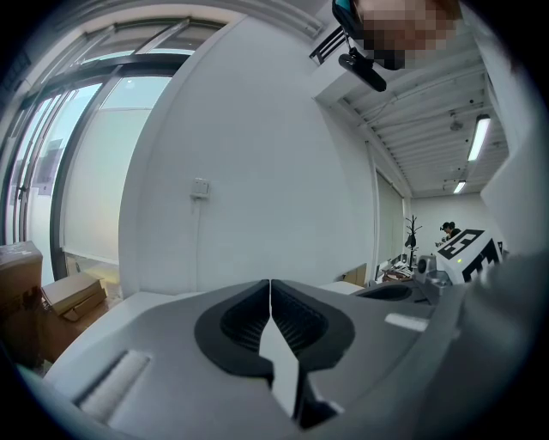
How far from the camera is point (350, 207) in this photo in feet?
3.69

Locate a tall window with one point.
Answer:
(60, 173)

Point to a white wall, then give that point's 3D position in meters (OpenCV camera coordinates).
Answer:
[257,155], at (-0.083, -0.360, 0.703)

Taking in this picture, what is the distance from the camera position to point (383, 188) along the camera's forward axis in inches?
88.31

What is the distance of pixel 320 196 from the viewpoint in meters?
0.92

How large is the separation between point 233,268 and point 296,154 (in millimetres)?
813

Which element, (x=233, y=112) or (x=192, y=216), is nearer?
(x=192, y=216)

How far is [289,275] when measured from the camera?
758mm

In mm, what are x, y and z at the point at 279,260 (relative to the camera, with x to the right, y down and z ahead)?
(40, 252, 730)

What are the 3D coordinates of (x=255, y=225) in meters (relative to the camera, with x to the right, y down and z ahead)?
(-0.090, 0.042, 0.676)

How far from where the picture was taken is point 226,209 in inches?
24.14

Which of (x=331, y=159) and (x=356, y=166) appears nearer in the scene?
(x=331, y=159)

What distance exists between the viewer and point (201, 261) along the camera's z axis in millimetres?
544

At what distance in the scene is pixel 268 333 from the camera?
1.060ft

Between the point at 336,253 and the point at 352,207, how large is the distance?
48.9cm

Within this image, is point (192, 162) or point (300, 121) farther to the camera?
point (300, 121)

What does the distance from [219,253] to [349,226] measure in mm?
1105

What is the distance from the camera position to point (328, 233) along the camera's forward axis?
0.95 metres

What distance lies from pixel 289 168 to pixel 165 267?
867 millimetres
